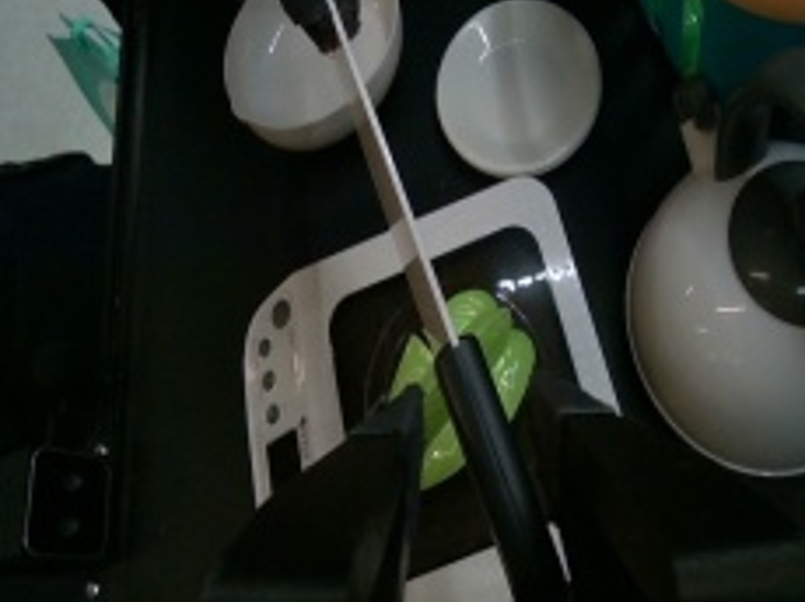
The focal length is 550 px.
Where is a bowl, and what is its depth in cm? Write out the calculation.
Position in the image: (519, 89)
Opposite edges: (439, 87), (600, 87)
Size in pixels = 600 - 439 = 161 px
True size ≈ 10.2 cm
Depth = focal length × true size / size in pixels = 550 × 10.2 / 161 = 34.8 cm
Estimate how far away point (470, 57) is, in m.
0.363
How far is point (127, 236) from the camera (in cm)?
37.3
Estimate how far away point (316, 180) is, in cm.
36.3
